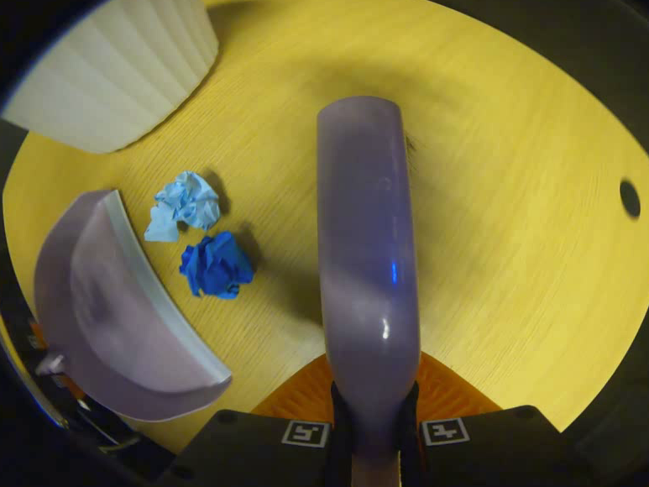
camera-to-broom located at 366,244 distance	9 cm
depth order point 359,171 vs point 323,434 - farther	point 359,171
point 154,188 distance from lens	18 cm
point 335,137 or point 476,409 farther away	point 335,137
